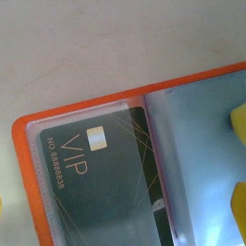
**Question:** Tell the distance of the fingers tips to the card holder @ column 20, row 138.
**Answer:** 6.0 cm

